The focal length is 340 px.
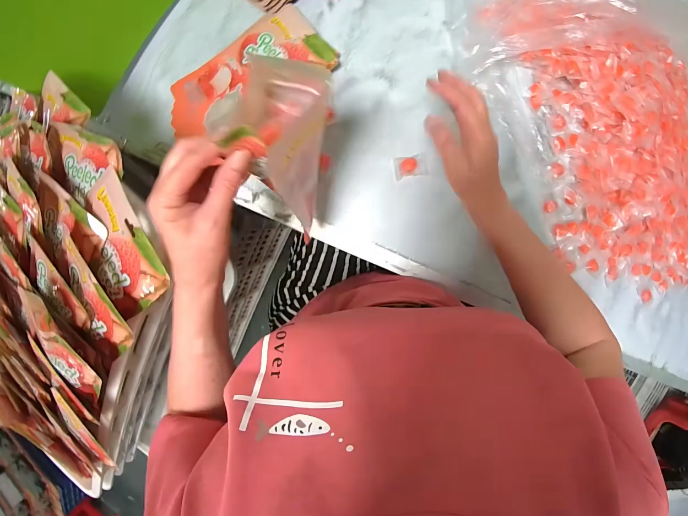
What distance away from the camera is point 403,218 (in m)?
0.453

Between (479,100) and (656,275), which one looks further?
(656,275)

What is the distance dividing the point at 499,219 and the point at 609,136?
0.278 metres

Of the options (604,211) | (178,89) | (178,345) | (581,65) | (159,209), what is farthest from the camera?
(178,89)

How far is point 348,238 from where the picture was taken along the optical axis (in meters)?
0.467

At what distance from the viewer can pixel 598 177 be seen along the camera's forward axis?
1.245ft

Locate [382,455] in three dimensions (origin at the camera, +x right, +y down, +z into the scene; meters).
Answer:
(0.021, 0.127, 0.191)

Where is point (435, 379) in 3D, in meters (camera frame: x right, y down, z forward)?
(0.066, 0.090, 0.232)

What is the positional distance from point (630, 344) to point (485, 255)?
1.186ft

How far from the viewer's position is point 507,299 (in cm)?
46.7

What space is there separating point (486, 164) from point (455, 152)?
36mm

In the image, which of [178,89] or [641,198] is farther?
[178,89]

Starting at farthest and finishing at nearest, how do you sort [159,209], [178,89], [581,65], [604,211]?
[178,89]
[604,211]
[581,65]
[159,209]

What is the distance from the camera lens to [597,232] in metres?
0.396

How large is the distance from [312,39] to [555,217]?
0.450m

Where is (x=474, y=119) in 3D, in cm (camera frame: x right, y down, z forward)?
(12.9, -14.3, 30.7)

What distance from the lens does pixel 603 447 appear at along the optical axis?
15.1 cm

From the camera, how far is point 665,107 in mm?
289

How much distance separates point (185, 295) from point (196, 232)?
0.214ft

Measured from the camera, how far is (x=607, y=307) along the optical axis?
1.454 feet

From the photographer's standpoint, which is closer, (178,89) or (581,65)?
(581,65)

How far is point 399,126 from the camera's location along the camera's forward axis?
0.443m

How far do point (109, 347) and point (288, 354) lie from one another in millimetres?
289
